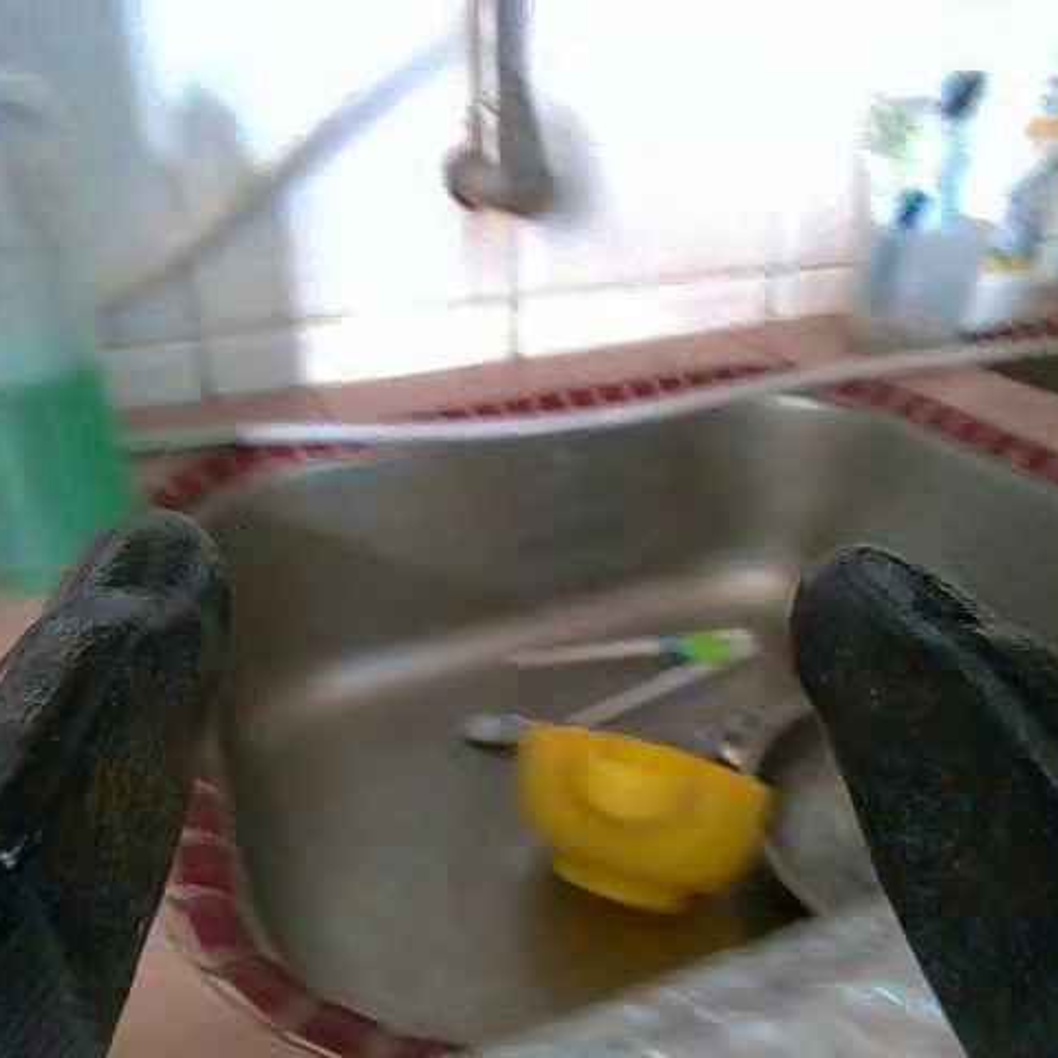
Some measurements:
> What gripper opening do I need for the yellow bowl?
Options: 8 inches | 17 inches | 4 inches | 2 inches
4 inches
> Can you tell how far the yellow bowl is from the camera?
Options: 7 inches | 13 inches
13 inches
